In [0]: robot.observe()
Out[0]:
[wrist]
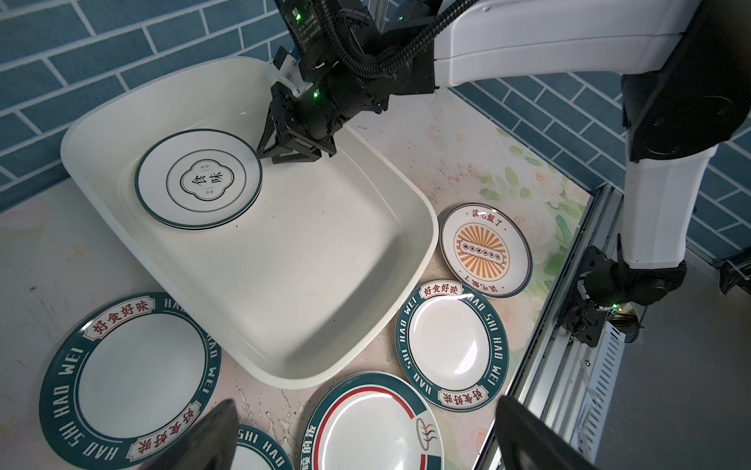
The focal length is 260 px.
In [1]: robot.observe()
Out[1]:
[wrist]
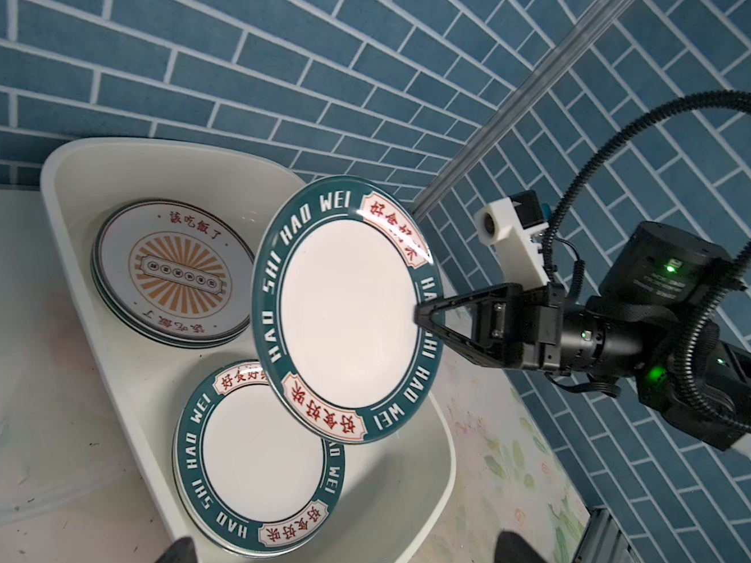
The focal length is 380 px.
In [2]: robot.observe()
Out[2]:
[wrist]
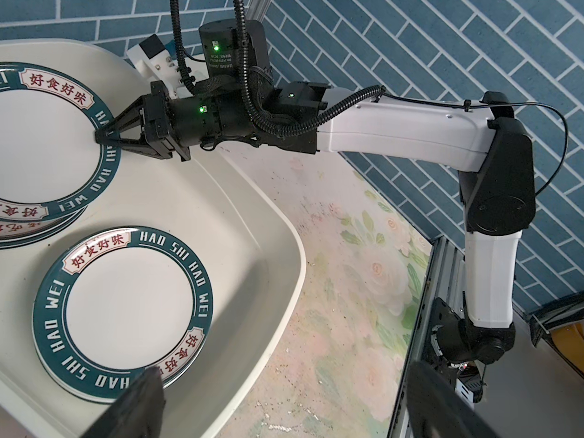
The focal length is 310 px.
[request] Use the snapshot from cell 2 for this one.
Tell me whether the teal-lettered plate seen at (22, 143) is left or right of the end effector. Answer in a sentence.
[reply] Compared with the jaws, the teal-lettered plate seen at (22, 143) is off to the left.
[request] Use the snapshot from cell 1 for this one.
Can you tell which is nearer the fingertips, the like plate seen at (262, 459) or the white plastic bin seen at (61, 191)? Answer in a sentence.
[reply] Relative to the fingertips, the closer of the like plate seen at (262, 459) and the white plastic bin seen at (61, 191) is the like plate.
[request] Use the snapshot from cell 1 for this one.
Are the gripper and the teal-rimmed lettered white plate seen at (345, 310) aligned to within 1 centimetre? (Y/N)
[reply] N
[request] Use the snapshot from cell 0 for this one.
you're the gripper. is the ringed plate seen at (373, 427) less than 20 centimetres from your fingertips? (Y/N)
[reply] N
